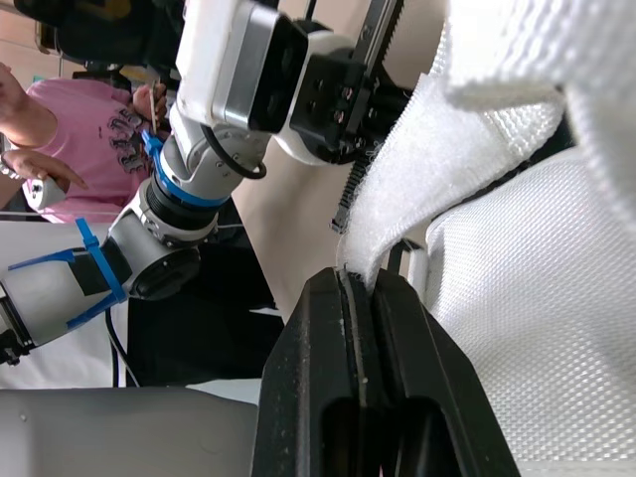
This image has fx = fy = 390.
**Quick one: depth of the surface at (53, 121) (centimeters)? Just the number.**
91.0

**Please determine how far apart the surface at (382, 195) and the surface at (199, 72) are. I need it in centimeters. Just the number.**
9.7

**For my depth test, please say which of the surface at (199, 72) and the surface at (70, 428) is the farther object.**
surface at (70, 428)

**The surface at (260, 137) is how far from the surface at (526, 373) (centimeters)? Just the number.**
20.8

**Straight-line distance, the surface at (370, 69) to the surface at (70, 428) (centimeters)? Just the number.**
25.8

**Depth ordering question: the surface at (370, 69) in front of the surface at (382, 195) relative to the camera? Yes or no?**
no

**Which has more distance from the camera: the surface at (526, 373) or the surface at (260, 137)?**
surface at (260, 137)

